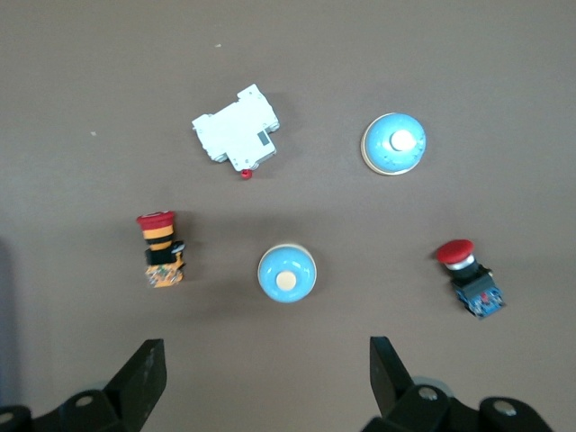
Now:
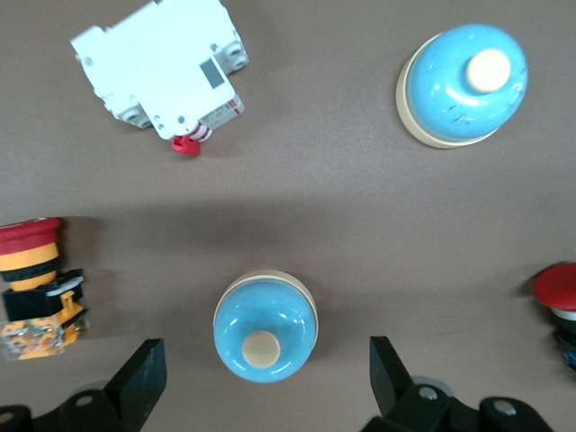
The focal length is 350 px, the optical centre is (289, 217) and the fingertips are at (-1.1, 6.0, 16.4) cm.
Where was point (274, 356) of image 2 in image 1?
[292, 284]
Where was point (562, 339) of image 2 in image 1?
[455, 284]
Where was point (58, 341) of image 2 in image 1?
[176, 277]
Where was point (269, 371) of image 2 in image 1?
[290, 293]
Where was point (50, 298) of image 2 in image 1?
[173, 254]
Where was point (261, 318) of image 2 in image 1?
[286, 266]
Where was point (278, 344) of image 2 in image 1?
[295, 278]
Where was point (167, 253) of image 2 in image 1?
[232, 232]
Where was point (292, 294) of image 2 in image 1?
[302, 255]
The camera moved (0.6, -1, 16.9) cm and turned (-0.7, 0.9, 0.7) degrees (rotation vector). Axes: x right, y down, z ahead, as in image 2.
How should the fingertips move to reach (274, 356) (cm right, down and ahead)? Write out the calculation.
Same point in image 1: (292, 284)
Lens distortion: small
With the camera's turn undone = (292, 284) rotated by (0.7, -0.9, -0.7) degrees = (287, 280)
Shift in y = 280 - 356 = -76 px
Pixels from centre = 280 - 217 = 63 px
Depth = (focal length × move down - pixels from centre × move ahead) / shift = (350 × (-1) - 63 × 16.9) / (-76) = (-350 - 1064.7) / (-76) = -1414.7 / (-76) = 18.6 cm
Right of the camera ≈ -0.9 cm
Down from the camera ≈ 7.5 cm
From the fingertips = (right, down, depth) - fingertips = (-0.9, 7.5, 18.6) - (-1.1, 6.0, 16.4) = (0.2, 1.5, 2.2) cm
Would the fingertips close on that exact spot? no
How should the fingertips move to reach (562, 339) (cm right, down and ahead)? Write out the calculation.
Same point in image 1: (455, 284)
Lens distortion: small
With the camera's turn undone = (455, 284) rotated by (0.7, -0.9, -0.7) degrees = (449, 277)
Shift in x = 449 - 562 = -113 px
Pixels from centre = 449 - 289 = 160 px
Depth = (focal length × move right - pixels from centre × move ahead) / shift = (350 × 0.6 - 160 × 16.9) / (-113) = (210 - 2704) / (-113) = -2494 / (-113) = 22.1 cm
Right of the camera ≈ 17.4 cm
Down from the camera ≈ 7.8 cm
From the fingertips = (right, down, depth) - fingertips = (17.4, 7.8, 22.1) - (-1.1, 6.0, 16.4) = (18.5, 1.8, 5.7) cm
Would the fingertips close on that exact spot? no
